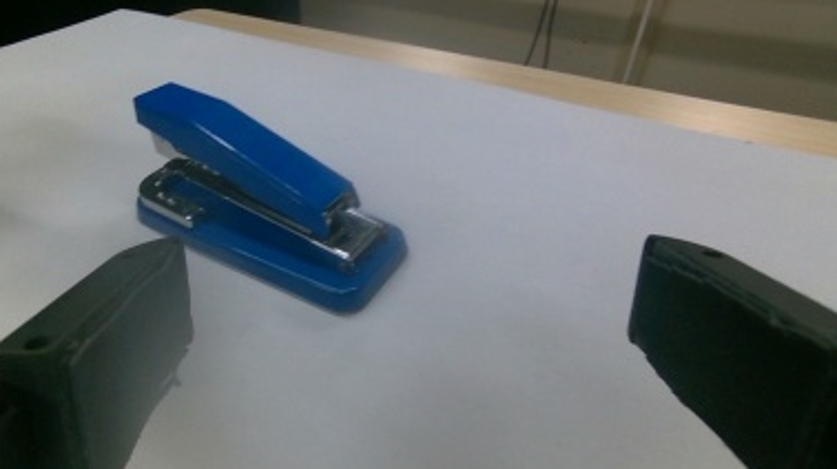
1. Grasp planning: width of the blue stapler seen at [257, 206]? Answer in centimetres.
5.8 centimetres
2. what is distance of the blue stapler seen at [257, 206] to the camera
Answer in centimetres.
20.6 centimetres
